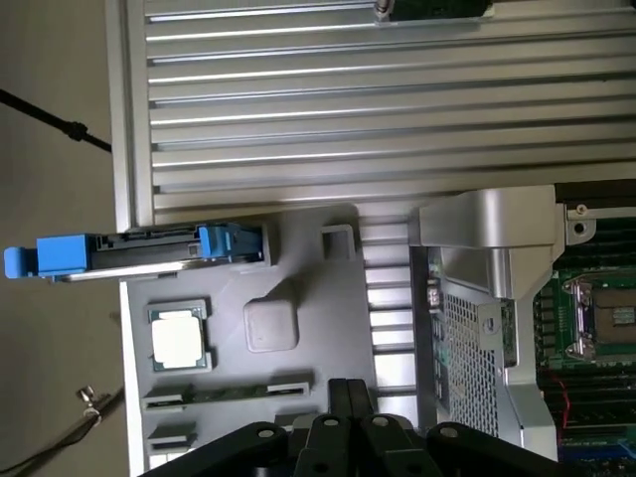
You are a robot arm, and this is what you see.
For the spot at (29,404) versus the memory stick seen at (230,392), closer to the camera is the memory stick seen at (230,392).
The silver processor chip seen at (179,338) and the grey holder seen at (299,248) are 13.1 cm apart.
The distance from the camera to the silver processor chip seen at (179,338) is 34.1 cm.
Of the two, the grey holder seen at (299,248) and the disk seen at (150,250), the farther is the grey holder.
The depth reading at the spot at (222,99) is 36.4 cm.
